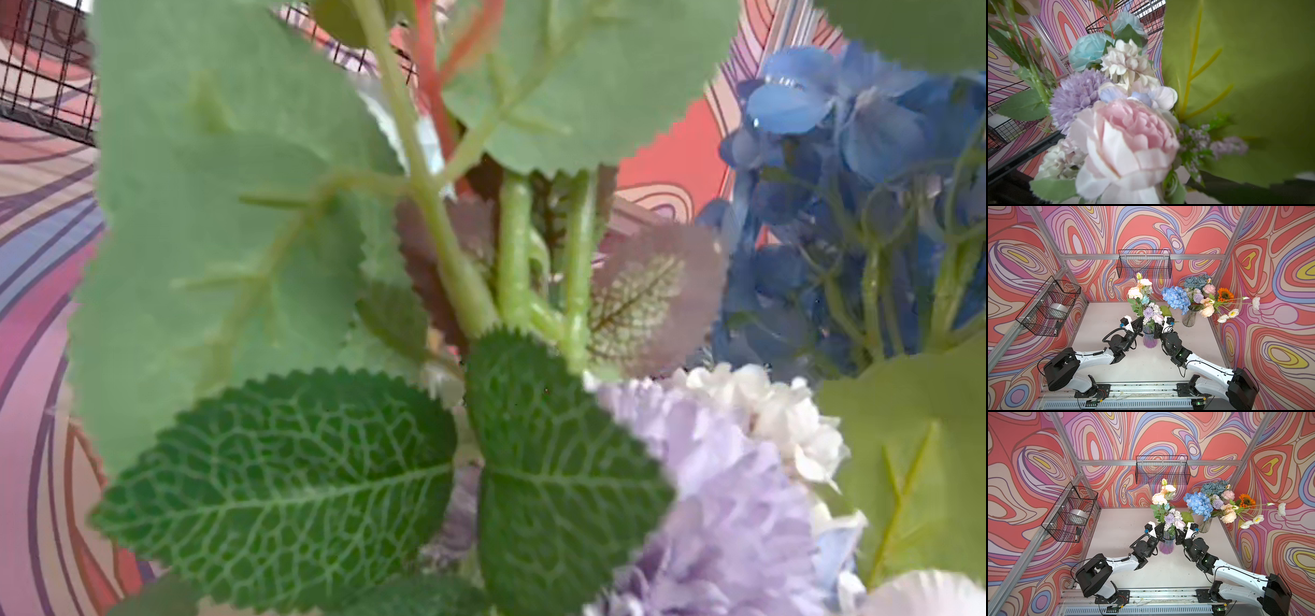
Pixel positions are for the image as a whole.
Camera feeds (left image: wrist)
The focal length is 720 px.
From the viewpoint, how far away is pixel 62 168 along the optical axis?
18.77 inches

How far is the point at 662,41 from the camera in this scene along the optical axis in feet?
0.271

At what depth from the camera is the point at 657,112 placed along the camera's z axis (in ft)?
0.276

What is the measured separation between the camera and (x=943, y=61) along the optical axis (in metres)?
0.075

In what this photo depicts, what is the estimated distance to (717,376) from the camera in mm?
143

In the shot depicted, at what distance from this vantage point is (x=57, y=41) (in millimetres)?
465

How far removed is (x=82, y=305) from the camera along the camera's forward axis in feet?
0.285

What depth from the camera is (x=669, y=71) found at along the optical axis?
0.273ft

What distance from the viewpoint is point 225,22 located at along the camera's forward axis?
85 mm
